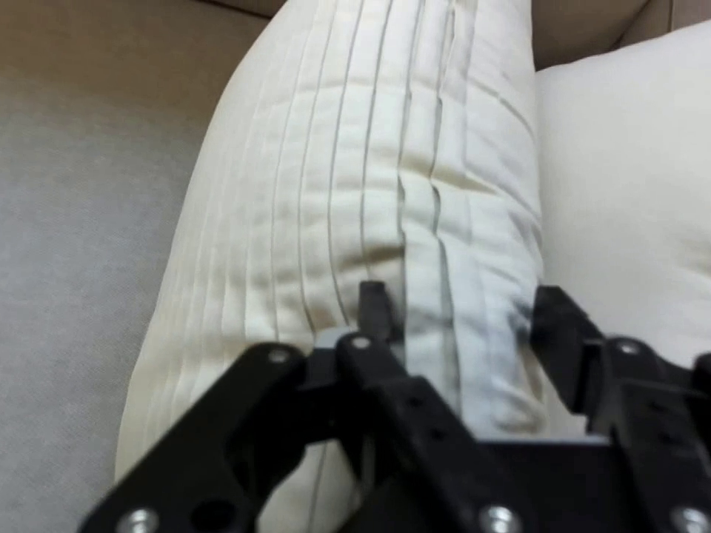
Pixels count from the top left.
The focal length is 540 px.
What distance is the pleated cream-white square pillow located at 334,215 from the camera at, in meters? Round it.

approximately 0.17 m

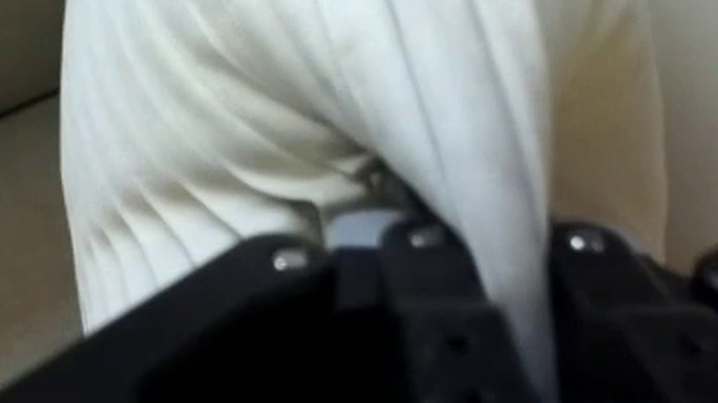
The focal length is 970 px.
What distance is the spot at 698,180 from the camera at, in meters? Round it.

approximately 0.37 m

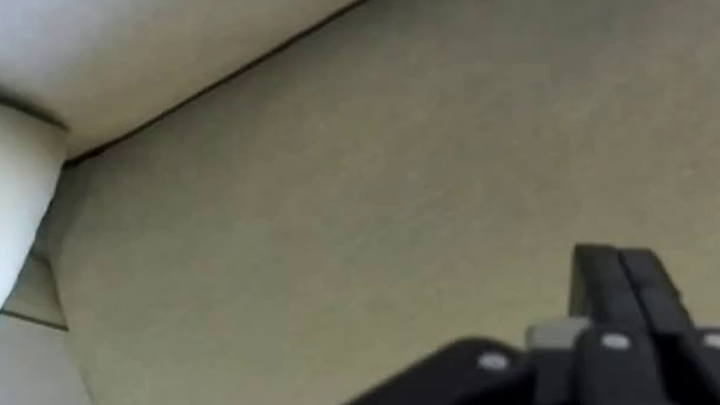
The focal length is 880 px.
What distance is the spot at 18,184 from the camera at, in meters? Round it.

approximately 0.59 m

